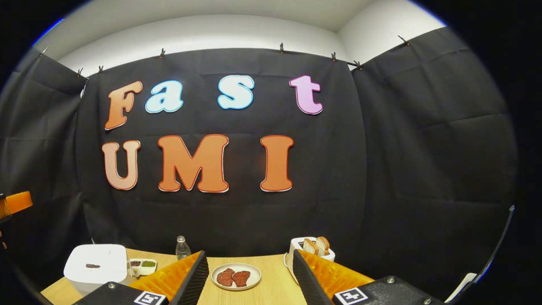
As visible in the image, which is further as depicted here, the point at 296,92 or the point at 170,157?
the point at 296,92

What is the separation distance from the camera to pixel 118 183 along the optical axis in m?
0.695

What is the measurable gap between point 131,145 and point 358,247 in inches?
57.31

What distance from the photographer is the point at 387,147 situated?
0.836 m

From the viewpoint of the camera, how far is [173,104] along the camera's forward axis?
0.825m

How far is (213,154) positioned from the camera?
2.738 ft

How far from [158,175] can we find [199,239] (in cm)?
42.7

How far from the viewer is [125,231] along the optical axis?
0.651 m

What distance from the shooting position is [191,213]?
0.777 metres

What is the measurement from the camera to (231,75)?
90.4 centimetres

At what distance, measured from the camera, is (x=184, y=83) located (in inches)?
33.30

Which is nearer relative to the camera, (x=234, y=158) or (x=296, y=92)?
(x=234, y=158)

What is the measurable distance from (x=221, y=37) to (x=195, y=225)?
4.443 feet

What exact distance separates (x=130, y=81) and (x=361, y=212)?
1.647 meters

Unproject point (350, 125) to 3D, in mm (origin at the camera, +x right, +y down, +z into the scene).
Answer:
(476, -193, 995)

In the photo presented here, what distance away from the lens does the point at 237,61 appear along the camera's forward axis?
36.43 inches

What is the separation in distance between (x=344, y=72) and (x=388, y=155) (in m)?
0.682

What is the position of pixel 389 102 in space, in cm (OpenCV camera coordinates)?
(66.7, -33.5, 82.1)

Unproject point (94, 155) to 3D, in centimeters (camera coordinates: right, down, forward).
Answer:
(-94.4, -2.7, 62.6)

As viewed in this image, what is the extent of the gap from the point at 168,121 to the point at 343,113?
0.970 meters
